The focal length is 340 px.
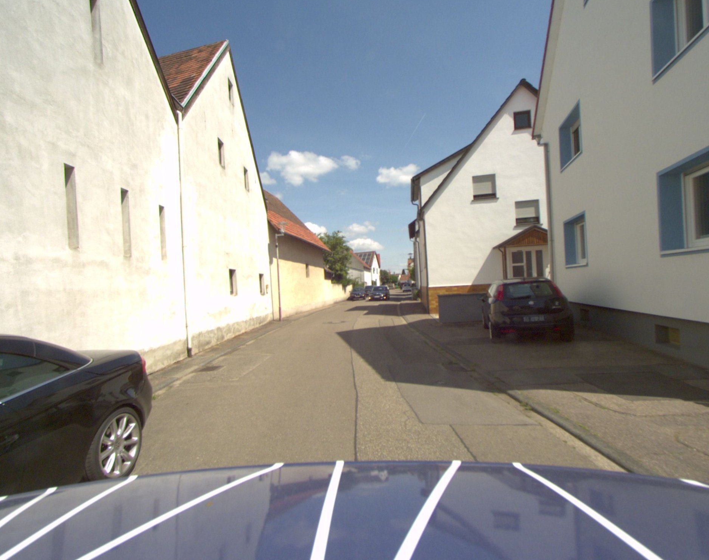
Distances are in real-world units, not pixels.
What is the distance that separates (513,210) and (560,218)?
5363 millimetres

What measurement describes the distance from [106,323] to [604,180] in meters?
10.2

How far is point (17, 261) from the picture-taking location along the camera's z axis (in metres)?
4.14

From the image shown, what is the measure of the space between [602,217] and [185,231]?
9.83m

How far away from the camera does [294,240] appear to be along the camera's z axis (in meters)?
21.4

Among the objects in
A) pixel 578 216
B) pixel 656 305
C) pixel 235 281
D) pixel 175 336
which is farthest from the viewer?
pixel 235 281

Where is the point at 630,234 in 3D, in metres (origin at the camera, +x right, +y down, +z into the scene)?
(5.25, -0.86, 6.87)

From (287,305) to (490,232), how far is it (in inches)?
438

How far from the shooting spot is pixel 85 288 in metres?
5.18

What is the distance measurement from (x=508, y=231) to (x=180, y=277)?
1381 cm

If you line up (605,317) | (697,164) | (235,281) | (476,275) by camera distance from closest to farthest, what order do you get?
(697,164)
(605,317)
(235,281)
(476,275)

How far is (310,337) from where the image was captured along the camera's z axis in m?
11.5

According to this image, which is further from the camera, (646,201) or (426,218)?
(426,218)

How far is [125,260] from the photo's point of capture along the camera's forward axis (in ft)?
20.4

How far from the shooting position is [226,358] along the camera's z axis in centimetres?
897

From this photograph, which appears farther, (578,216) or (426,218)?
(426,218)

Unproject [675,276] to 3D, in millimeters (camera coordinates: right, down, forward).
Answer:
(4978, -51, 5613)

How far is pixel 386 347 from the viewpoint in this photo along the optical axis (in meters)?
8.88

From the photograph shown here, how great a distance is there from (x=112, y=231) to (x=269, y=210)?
579 inches

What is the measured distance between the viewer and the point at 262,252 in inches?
629

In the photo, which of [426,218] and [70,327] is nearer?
[70,327]

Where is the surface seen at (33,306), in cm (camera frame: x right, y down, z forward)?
(-419, 34, 429)

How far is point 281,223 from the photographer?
1981 centimetres
